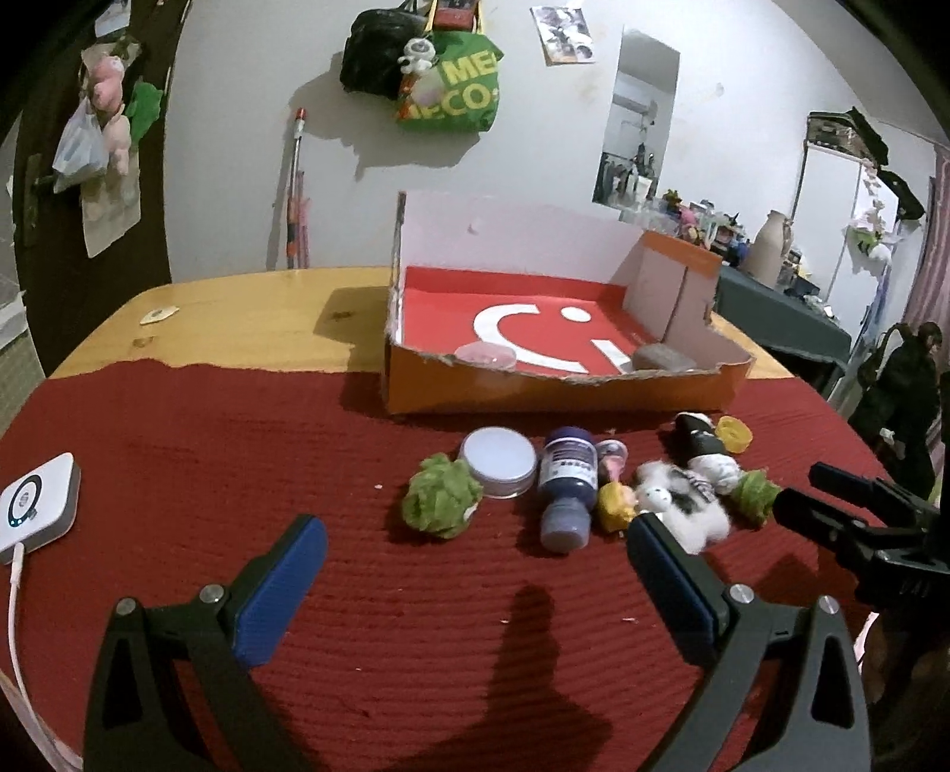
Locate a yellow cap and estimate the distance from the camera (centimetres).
column 734, row 432, 23 centimetres
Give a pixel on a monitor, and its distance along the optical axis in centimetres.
The camera can't see the monitor from here.
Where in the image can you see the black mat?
I don't see any black mat in this image.
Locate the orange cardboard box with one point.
column 551, row 396
